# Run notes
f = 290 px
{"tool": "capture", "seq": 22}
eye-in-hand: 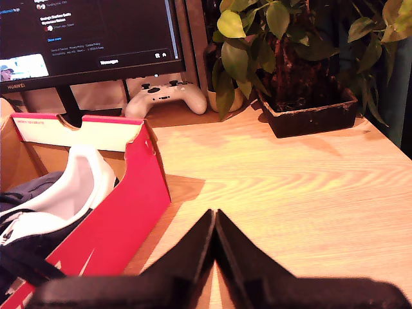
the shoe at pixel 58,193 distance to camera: 27.9 cm
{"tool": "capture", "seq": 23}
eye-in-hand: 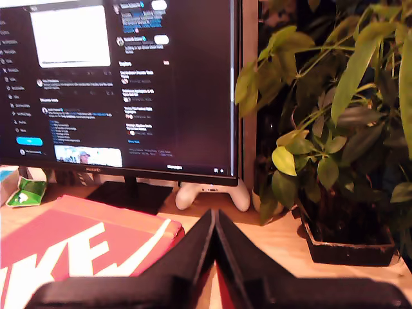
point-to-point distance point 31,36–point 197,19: 30.6 cm
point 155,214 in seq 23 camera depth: 61.5 cm
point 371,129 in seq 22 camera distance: 43.0 cm
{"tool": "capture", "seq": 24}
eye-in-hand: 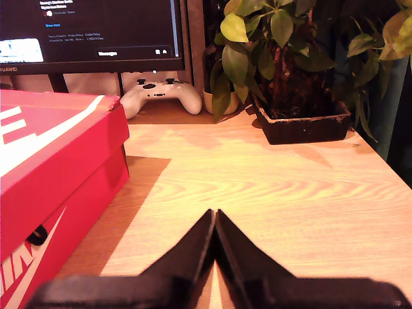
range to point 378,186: 35.5 cm
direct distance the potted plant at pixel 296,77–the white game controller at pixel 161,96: 25.5 cm
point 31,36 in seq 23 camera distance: 51.0 cm
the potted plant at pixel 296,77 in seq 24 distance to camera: 47.2 cm
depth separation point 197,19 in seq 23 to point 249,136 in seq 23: 15.4 cm
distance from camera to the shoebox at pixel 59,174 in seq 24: 24.5 cm
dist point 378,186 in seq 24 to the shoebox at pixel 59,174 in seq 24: 34.8 cm
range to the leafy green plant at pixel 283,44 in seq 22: 43.1 cm
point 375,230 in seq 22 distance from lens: 27.9 cm
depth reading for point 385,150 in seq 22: 38.0 cm
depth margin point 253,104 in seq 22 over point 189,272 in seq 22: 49.4 cm
